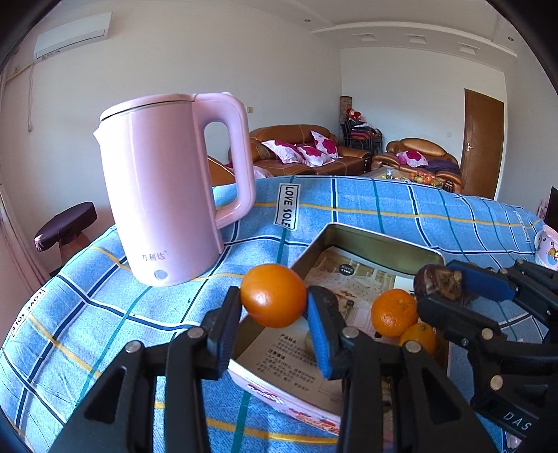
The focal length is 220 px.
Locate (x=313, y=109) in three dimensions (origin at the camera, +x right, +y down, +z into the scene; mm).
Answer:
(686, -2170, 3088)

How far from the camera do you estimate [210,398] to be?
4.61 inches

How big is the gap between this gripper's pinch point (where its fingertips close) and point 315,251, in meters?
0.115

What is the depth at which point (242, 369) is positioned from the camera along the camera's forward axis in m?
0.104

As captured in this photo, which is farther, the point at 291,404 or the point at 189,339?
the point at 291,404

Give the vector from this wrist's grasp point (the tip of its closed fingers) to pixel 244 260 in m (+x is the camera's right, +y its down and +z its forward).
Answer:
(-0.035, -0.007, 0.135)

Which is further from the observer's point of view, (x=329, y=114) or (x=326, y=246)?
(x=329, y=114)

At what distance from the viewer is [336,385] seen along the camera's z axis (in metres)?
0.127

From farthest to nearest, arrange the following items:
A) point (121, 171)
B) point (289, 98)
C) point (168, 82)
point (289, 98) → point (168, 82) → point (121, 171)

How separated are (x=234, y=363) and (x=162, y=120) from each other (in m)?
0.212

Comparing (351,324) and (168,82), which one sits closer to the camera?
(351,324)

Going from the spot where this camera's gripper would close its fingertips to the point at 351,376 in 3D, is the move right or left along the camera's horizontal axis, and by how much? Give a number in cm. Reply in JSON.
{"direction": "right", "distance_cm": 2.6}

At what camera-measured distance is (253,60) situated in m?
2.021

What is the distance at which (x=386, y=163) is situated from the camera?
2818 mm

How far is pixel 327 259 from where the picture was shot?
25.3 centimetres

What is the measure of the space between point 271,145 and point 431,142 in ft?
9.412

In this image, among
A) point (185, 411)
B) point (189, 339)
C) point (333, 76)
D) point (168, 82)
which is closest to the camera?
point (185, 411)

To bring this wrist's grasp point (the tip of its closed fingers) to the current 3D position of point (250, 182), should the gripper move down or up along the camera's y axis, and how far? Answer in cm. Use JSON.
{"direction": "up", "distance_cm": 10.2}

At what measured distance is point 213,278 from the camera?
232mm

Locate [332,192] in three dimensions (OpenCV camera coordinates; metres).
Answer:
(0.102, -0.079, 0.348)

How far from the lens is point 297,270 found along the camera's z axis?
0.650ft

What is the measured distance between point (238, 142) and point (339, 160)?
2.708 metres

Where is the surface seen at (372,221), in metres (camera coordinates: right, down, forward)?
(0.160, -0.027, 0.314)

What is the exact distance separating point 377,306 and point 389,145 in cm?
395.4

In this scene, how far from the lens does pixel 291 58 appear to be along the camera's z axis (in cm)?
238.1

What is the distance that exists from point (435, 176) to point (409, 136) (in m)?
1.270

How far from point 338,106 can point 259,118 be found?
216.2 cm
